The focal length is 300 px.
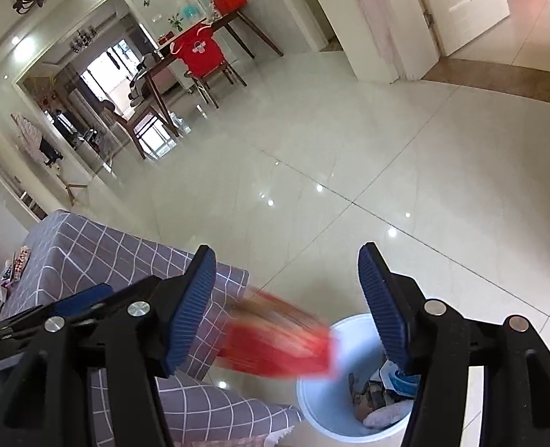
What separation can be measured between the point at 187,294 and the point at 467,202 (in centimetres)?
97.8

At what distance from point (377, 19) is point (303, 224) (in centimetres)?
103.6

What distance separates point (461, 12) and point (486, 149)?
989mm

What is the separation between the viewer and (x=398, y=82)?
1444 millimetres

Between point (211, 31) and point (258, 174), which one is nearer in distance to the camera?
point (258, 174)

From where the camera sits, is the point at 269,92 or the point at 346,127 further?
the point at 269,92

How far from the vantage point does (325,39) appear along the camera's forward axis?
2371 mm

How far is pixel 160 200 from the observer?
2.062m

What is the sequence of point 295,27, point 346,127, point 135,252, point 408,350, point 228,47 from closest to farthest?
point 408,350 < point 135,252 < point 346,127 < point 295,27 < point 228,47

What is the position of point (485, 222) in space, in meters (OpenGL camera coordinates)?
(0.627, -0.022, -0.753)

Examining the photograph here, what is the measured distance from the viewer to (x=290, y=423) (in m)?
0.426

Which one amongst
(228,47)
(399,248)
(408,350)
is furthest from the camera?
(228,47)

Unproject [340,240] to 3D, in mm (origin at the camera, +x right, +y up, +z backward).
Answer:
(225, -61, -1035)

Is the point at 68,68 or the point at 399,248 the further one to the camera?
the point at 68,68

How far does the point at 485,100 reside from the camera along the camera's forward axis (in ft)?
3.325

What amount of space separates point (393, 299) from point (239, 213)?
4.549 feet

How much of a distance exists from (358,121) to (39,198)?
417.8 cm

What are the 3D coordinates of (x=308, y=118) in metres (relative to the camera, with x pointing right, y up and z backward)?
(0.194, 0.616, -1.702)

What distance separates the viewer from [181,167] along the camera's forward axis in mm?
2245

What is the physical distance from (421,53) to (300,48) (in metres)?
1.584

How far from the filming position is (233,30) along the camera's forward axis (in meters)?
3.120

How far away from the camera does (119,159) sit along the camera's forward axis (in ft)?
12.292

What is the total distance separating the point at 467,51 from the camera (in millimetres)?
1265
